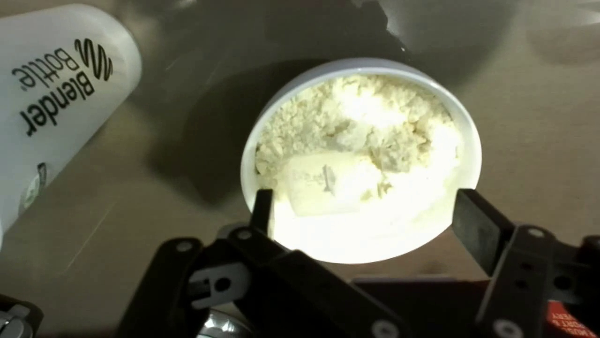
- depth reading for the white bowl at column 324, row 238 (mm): 268
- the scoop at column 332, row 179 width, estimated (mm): 67
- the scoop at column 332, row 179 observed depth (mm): 237
